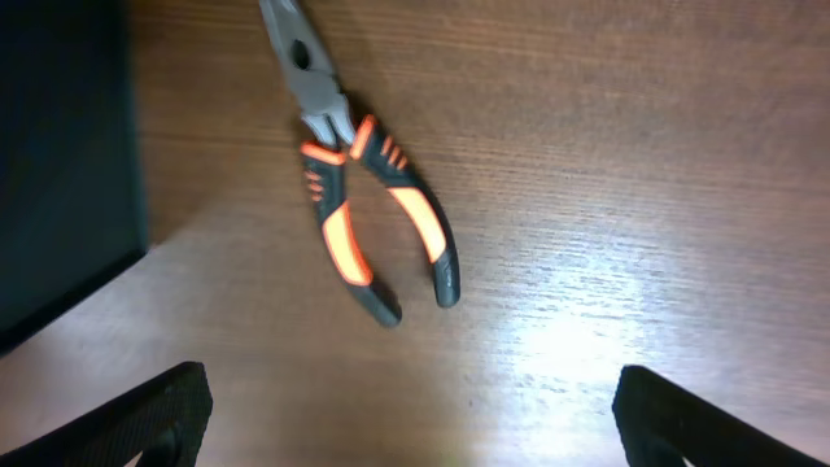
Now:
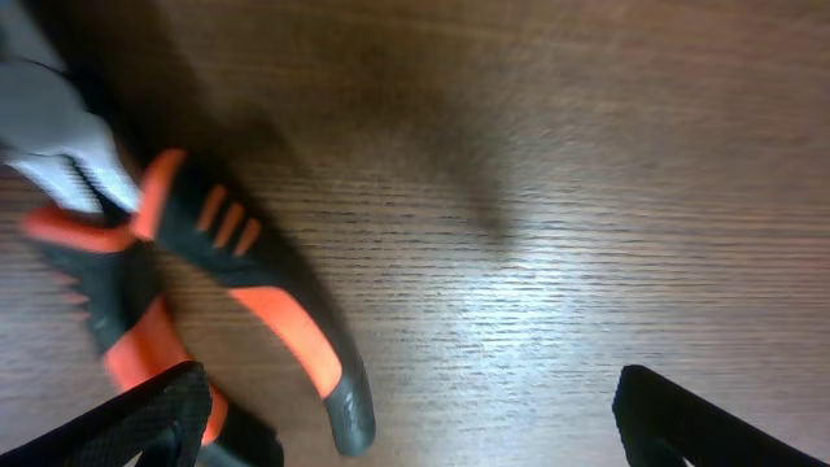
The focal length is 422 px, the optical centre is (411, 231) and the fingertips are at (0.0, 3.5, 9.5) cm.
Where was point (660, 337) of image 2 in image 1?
[660, 259]
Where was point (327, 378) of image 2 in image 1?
[437, 248]
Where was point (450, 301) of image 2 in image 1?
[512, 218]
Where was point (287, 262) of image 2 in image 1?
[419, 181]
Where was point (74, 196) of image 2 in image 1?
[326, 135]
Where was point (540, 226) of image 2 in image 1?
[571, 170]
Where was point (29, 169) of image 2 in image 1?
[309, 121]
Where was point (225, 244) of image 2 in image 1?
[392, 163]
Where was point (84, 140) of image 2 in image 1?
[335, 107]
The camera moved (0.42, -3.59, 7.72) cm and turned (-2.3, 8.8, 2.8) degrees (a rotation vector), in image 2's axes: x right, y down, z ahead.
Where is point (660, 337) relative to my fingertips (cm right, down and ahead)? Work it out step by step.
Same point in image 1: (660, 259)
Lens distortion: small
Without the rotation = (660, 259) rotated by (2.3, -8.8, -2.8) degrees = (580, 231)
Shift in y = 231 - 337 = -106 px
Pixels from centre = 231 - 231 = 0 px
Depth = (focal length * move down - pixels from centre * move ahead) / shift = (422 * (-3.59) - 0 * 7.72) / (-106) = (-1514.98 - 0) / (-106) = -1514.98 / (-106) = 14.3 cm
Right of the camera = (x - centre x) * depth / focal length = (660 - 411) * 14.3 / 422 = 8.4 cm
Down from the camera = (y - centre y) * depth / focal length = (337 - 231) * 14.3 / 422 = 3.6 cm
Offset = (right, down, depth) - fingertips = (8.4, 3.6, 14.3) - (0.0, 3.5, 9.5) = (8.4, 0.1, 4.8) cm
Between the fingers? no
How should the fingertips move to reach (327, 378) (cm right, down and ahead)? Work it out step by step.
Same point in image 1: (437, 248)
Lens distortion: small
Without the rotation = (437, 248) rotated by (2.3, -8.8, -2.8) degrees = (372, 231)
Shift in y = 231 - 378 = -147 px
Pixels from centre = 231 - 231 = 0 px
Depth = (focal length * move down - pixels from centre * move ahead) / shift = (422 * (-3.59) - 0 * 7.72) / (-147) = (-1514.98 - 0) / (-147) = -1514.98 / (-147) = 10.3 cm
Right of the camera = (x - centre x) * depth / focal length = (327 - 411) * 10.3 / 422 = -2.1 cm
Down from the camera = (y - centre y) * depth / focal length = (378 - 231) * 10.3 / 422 = 3.6 cm
Offset = (right, down, depth) - fingertips = (-2.1, 3.6, 10.3) - (0.0, 3.5, 9.5) = (-2.1, 0.1, 0.8) cm
Between the fingers? maybe
